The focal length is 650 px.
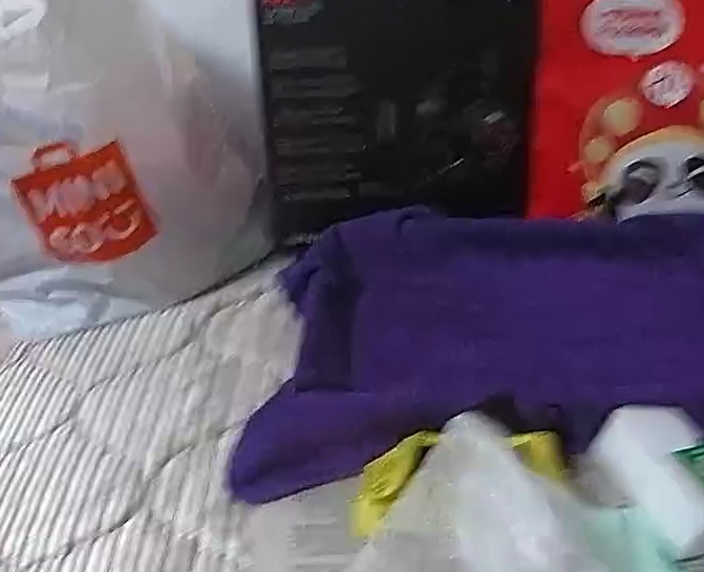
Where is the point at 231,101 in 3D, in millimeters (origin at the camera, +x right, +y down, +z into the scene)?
(-111, -170, 565)

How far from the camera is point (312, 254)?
0.468 metres

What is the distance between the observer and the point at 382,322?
452mm

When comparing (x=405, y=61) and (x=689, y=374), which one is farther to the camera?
(x=405, y=61)

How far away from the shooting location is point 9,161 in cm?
38.8

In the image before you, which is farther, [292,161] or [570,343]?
[292,161]

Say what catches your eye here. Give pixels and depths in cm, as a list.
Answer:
- purple fabric tray [532,320]: 43.9 cm

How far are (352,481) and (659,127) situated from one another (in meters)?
0.357

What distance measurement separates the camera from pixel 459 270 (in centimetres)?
49.7

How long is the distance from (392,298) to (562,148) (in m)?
0.179

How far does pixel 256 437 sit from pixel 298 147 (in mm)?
249

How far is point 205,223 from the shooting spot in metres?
0.486

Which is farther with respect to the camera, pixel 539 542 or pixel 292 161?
pixel 292 161

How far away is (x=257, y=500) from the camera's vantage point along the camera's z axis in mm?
327

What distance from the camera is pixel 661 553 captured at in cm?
25.6

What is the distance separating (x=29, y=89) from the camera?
1.160ft

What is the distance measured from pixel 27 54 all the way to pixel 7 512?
0.274m

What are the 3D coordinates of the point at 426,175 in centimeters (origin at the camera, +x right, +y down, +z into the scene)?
(5.7, -8.9, 50.9)
